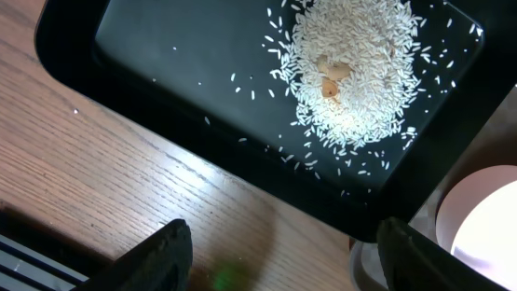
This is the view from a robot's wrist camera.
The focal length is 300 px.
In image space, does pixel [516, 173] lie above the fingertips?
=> yes
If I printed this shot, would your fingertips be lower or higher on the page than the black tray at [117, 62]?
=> lower
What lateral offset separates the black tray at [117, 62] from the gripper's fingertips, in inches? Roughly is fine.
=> 5 to the left
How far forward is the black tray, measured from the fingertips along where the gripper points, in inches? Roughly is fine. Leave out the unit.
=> 6
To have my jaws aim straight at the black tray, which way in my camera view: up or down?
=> up
